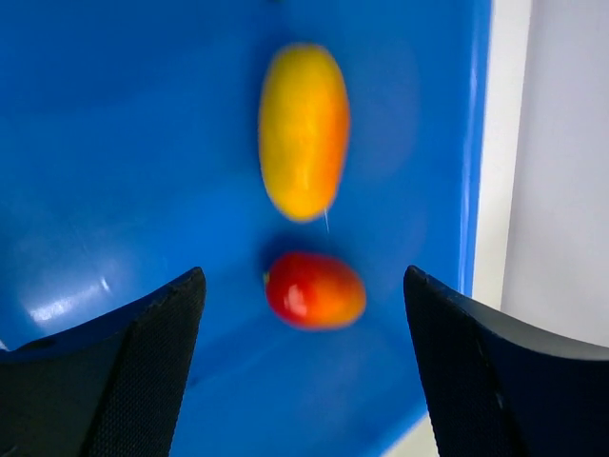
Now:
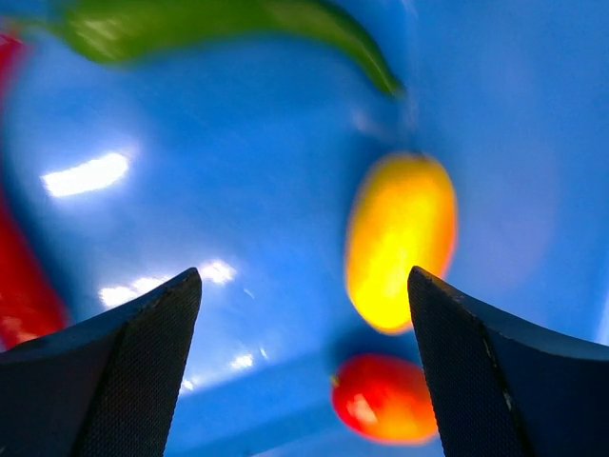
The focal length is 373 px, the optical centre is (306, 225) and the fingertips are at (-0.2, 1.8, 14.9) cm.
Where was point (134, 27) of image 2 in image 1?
out of view
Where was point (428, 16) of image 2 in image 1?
out of view
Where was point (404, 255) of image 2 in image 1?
[312, 149]
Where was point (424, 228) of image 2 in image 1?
[325, 119]
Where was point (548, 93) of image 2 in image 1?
out of view
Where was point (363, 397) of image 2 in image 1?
[292, 292]
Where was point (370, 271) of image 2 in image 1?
[285, 171]
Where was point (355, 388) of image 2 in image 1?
[285, 285]
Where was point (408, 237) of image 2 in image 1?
[313, 132]
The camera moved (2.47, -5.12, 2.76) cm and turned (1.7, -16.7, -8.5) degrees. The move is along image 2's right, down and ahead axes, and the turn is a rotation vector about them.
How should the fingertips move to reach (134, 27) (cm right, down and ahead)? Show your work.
Same point in image 1: out of view, so can't triangulate
Estimated depth ~ 15.1 cm
Right of the camera = (x - centre x) * depth / focal length = (134 - 306) * 15.1 / 373 = -7.0 cm
Down from the camera = (y - centre y) * depth / focal length = (27 - 225) * 15.1 / 373 = -8.0 cm
Offset = (right, down, depth) - fingertips = (-7.0, -8.0, 15.1) - (-0.2, 1.8, 14.9) = (-6.8, -9.8, 0.2) cm
Between the fingers? no
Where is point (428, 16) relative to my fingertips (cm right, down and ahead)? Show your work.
Same point in image 1: out of view, so can't triangulate
Estimated depth ~ 18.9 cm
Right of the camera = (x - centre x) * depth / focal length = (428 - 306) * 18.9 / 373 = 6.2 cm
Down from the camera = (y - centre y) * depth / focal length = (16 - 225) * 18.9 / 373 = -10.6 cm
Offset = (right, down, depth) - fingertips = (6.2, -10.6, 18.9) - (-0.2, 1.8, 14.9) = (6.4, -12.4, 4.0) cm
Between the fingers? no
